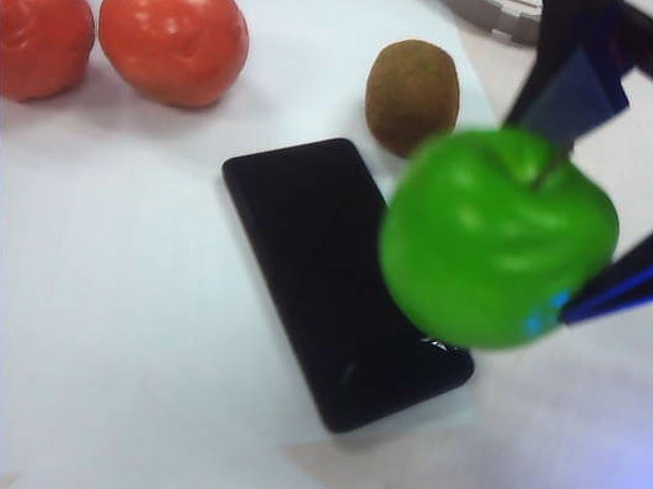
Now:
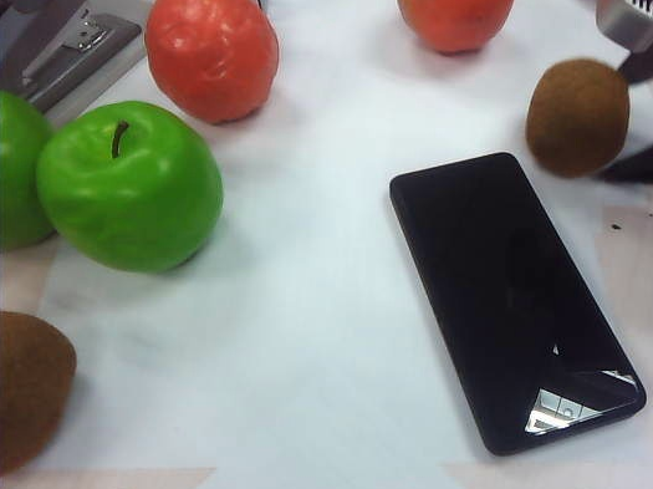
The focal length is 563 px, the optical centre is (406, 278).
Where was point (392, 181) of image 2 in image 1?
[225, 163]
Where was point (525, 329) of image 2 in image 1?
[363, 307]
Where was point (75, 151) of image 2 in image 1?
out of view
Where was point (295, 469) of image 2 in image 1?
[113, 470]
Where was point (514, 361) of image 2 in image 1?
[351, 339]
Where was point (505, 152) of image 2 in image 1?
[343, 138]
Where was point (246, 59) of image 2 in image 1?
[50, 25]
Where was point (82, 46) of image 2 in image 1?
out of view
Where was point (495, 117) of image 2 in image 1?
[334, 101]
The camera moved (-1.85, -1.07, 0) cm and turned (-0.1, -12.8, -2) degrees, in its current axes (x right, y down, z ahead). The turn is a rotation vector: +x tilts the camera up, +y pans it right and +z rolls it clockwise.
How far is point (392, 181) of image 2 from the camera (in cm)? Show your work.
Same point in image 1: (225, 163)
Lens distortion: small
Corrected for the turn = (225, 163) rotated by (0.1, 12.8, 2) degrees = (360, 163)
Disparity in x = 360 - 392 = -32 px
Pixels from centre = 360 - 406 = -46 px
Depth = (focal length · move right - pixels from centre · move ahead) / disparity = (563 · (-1.85) - (-46) · 0) / (-32) = (-1041.55 - 0) / (-32) = -1041.55 / (-32) = 32.5 cm
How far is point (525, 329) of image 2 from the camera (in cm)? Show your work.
Same point in image 1: (363, 307)
Lens distortion: small
Corrected for the turn = (363, 307) rotated by (0.1, 12.8, 2) degrees = (488, 307)
Disparity in x = 488 - 525 = -37 px
Pixels from centre = 488 - 406 = 82 px
Depth = (focal length · move right - pixels from centre · move ahead) / disparity = (563 · (-1.85) - 82 · 0) / (-37) = (-1041.55 - 0) / (-37) = -1041.55 / (-37) = 28.1 cm
